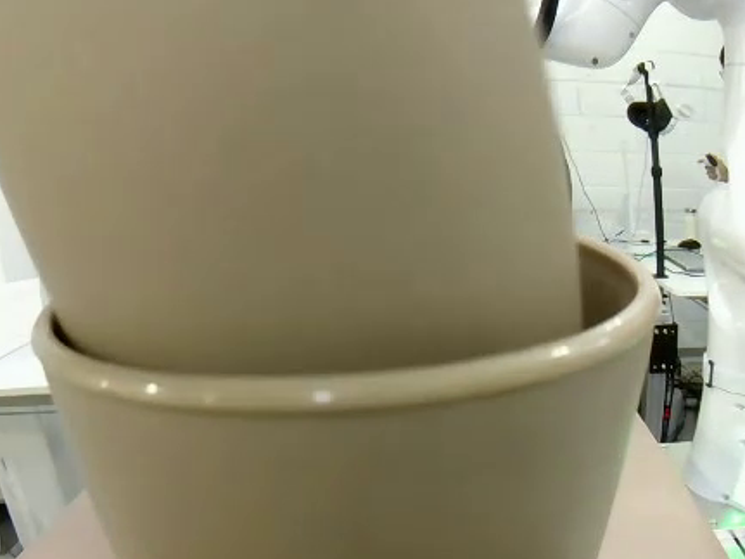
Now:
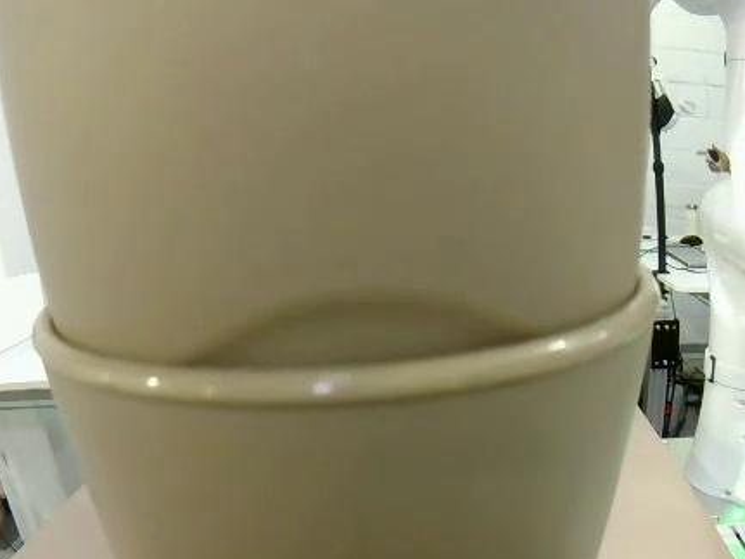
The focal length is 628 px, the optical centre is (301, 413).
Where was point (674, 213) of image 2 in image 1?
[673, 217]
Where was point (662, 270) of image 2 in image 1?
[661, 274]
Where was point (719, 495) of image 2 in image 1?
[718, 500]
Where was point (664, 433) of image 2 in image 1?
[663, 438]
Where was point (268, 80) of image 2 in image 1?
[272, 97]
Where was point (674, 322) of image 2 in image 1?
[673, 326]
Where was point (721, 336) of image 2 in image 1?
[719, 340]
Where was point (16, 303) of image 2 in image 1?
[15, 308]
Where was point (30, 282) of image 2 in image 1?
[29, 288]
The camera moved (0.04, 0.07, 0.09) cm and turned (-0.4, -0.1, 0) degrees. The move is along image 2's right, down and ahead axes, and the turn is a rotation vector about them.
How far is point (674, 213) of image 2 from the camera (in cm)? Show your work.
Same point in image 1: (673, 217)
Lens distortion: too large to triangulate
Depth ≈ 263.6 cm
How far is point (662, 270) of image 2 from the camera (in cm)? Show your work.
Same point in image 1: (661, 274)
Lens distortion: too large to triangulate
Depth ≈ 175.6 cm
